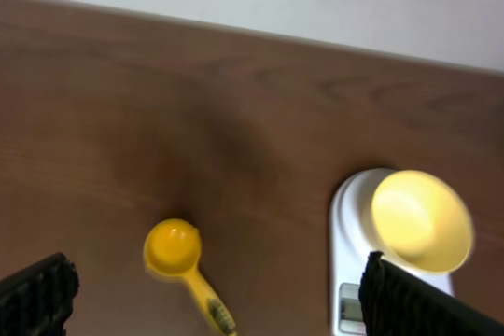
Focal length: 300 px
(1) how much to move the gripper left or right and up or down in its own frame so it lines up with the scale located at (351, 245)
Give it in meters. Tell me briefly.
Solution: You'd move 0.163 meters right and 0.182 meters down.
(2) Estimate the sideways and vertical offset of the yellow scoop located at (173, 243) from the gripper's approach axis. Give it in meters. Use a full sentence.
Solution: It's 0.058 meters left and 0.172 meters down in the gripper's frame.
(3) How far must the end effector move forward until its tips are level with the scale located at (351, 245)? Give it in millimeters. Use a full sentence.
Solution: For the fingertips to be even with the scale located at (351, 245), the arm must advance 227 millimeters.
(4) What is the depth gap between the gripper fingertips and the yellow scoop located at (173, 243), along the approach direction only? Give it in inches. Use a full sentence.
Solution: Along the tool axis, the yellow scoop located at (173, 243) sits beyond the tool tip by 8.7 inches.
